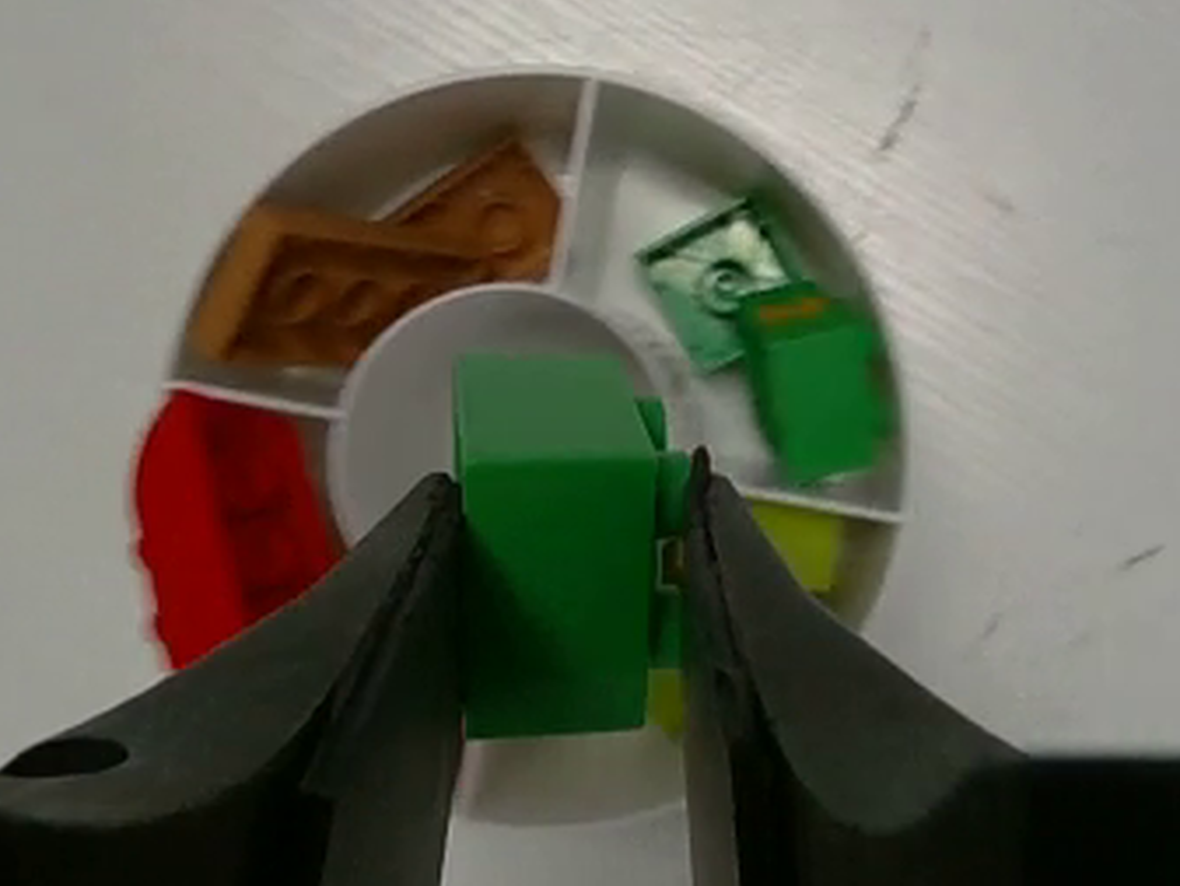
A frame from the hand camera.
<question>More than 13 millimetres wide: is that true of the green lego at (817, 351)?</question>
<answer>Yes</answer>
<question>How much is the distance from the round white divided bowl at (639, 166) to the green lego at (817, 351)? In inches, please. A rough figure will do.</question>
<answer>It's about 2 inches.</answer>
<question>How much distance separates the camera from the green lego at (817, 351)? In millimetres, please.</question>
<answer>Around 272 millimetres.</answer>
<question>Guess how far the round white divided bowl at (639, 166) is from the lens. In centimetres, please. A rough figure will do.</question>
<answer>Its depth is about 28 centimetres.</answer>
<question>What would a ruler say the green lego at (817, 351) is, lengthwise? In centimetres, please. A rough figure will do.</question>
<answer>Estimated 4 centimetres.</answer>
